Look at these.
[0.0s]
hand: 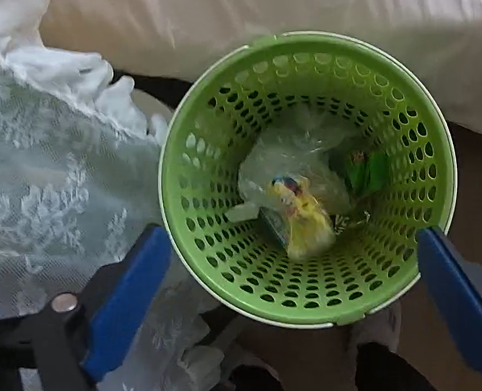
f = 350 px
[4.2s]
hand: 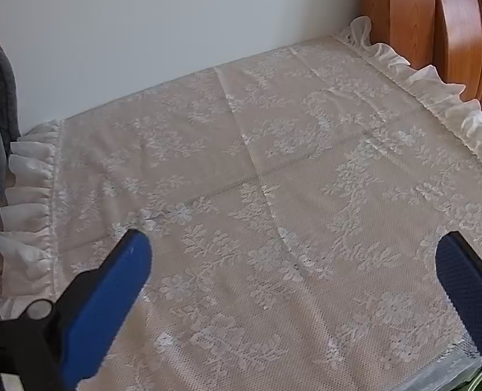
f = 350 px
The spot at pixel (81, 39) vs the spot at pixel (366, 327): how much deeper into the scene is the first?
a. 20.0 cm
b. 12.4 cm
a

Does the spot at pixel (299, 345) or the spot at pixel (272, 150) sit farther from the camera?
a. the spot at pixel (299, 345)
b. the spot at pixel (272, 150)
b

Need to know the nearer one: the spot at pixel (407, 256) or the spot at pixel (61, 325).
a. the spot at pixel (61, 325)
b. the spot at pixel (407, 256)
a

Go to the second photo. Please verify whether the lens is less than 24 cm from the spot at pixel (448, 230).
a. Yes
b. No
b

